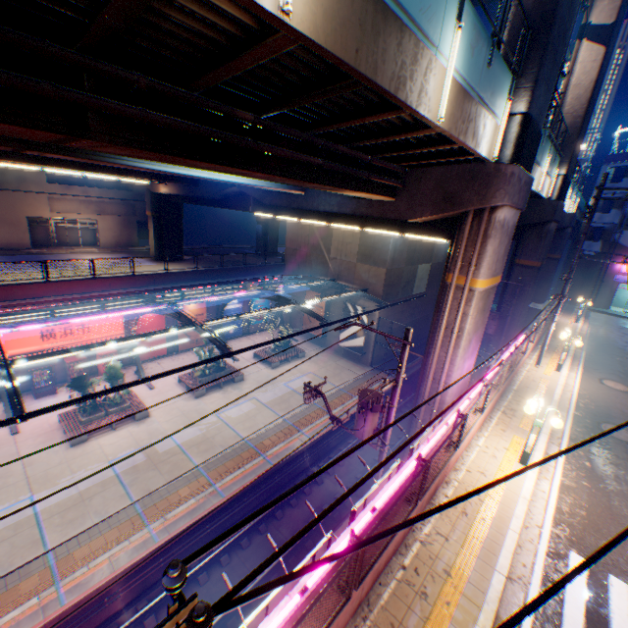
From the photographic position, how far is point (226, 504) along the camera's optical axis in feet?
48.6

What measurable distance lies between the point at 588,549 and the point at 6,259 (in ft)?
140

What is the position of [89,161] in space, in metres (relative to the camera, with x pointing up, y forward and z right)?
(5.11, 10.52, -7.51)

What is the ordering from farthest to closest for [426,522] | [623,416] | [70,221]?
[70,221], [623,416], [426,522]

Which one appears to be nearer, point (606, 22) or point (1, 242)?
point (606, 22)

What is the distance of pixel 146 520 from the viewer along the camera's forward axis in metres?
13.3

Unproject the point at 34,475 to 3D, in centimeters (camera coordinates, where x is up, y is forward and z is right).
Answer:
(-757, 1473, -1310)

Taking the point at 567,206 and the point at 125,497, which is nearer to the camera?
the point at 125,497

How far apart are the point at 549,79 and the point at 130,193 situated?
42.6 metres

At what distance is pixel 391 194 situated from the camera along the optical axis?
13.4 metres

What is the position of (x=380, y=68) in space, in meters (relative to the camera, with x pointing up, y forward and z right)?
(4.38, 5.60, 1.18)

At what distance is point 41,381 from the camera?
19922 mm

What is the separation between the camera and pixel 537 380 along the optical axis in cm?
1600

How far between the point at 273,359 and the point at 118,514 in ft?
49.3

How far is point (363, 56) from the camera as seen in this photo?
5.22 m

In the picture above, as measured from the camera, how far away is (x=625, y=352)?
2198 centimetres

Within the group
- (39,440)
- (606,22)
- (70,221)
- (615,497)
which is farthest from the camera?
(70,221)

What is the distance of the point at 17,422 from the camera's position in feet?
29.4

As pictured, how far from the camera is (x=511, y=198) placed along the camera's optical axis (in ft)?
38.1

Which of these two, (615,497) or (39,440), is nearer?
(615,497)

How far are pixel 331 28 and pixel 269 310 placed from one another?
621 inches

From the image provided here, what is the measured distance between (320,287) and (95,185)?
99.5ft

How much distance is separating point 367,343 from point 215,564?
19.4m
